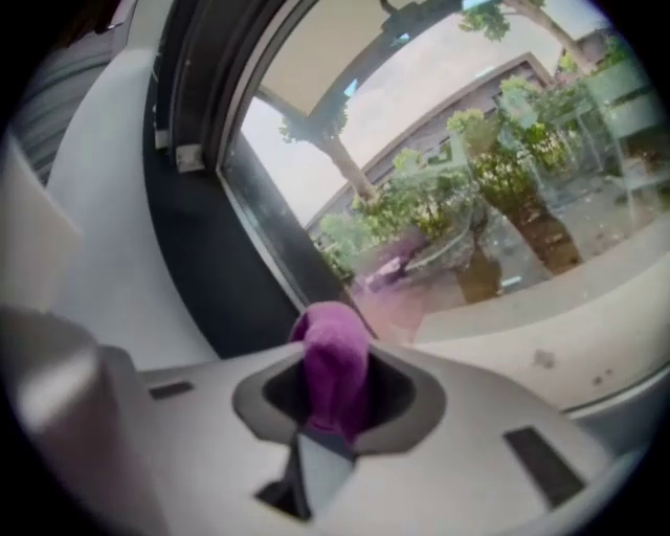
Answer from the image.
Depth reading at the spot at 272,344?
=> about 18.3 cm
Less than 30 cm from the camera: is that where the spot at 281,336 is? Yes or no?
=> yes
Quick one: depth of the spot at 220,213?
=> about 19.5 cm
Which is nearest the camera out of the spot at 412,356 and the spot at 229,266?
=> the spot at 412,356
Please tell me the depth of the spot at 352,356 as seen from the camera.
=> about 7.3 cm
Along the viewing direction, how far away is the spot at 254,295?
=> about 19.2 cm
